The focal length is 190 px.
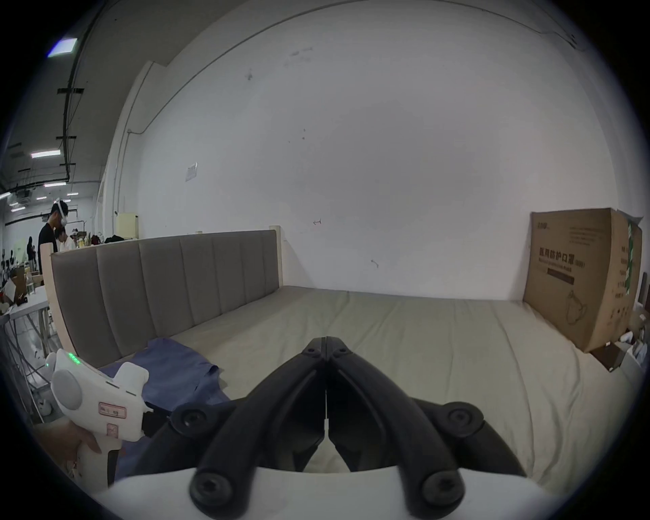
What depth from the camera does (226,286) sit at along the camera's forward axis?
2.585 ft

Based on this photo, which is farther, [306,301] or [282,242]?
[282,242]

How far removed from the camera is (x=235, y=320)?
0.70 meters

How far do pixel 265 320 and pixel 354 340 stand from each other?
35.7cm

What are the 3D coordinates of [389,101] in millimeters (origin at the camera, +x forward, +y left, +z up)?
(818, -371, 913)

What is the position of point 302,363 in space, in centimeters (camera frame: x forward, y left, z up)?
(8.3, 1.0, -4.9)

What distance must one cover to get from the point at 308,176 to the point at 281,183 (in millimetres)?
189

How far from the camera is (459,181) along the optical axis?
2.551 feet

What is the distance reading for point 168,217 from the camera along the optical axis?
1.74 m

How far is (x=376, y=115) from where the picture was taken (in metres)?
0.86

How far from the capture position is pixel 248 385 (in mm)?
365

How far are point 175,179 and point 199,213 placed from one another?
0.74 m

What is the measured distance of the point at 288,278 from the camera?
4.008 ft

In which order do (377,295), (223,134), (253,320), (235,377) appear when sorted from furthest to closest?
(223,134) → (377,295) → (253,320) → (235,377)

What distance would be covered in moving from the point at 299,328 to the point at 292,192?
812mm

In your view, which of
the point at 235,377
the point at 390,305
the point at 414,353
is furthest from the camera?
the point at 390,305

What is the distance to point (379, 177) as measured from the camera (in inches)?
36.58

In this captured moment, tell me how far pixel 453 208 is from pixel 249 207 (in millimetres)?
1260

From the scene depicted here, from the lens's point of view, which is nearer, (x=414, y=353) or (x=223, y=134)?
(x=414, y=353)

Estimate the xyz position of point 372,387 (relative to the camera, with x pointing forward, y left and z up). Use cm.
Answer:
(6.4, -1.9, -5.0)

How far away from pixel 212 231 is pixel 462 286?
1.82 meters

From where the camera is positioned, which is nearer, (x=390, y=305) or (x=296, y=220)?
(x=390, y=305)

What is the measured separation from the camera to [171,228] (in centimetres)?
172.9
